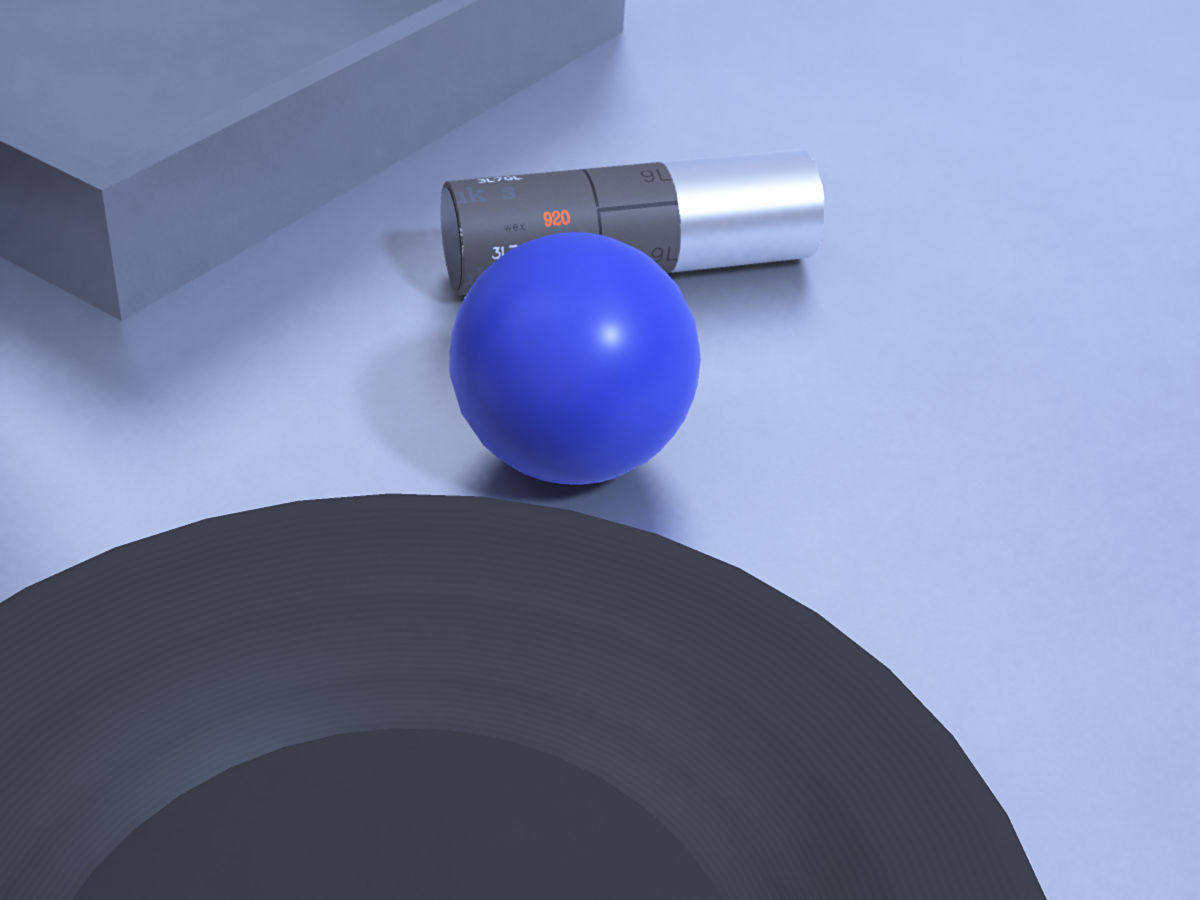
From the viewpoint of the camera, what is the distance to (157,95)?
1.191ft

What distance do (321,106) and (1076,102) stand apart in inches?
6.97

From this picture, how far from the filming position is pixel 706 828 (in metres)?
0.216

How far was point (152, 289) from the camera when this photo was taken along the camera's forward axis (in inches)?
12.08

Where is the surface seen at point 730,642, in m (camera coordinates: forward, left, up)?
(0.229, -0.018, -0.026)

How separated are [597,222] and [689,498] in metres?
0.061

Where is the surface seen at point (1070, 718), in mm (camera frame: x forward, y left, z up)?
(241, -67, -38)

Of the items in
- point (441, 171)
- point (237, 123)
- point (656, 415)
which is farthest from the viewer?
point (441, 171)

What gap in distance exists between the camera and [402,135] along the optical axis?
350 millimetres

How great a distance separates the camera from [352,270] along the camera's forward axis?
0.320 m

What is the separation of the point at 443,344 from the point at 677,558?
0.084 metres

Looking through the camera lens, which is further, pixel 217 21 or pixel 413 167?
pixel 217 21

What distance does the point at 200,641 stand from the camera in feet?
0.747

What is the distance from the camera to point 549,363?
0.249 m

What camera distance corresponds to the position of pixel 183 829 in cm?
21.3

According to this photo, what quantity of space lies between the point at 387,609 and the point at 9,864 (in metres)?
0.059

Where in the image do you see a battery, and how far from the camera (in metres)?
(644, 211), 0.309 metres

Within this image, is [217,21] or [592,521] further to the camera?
[217,21]
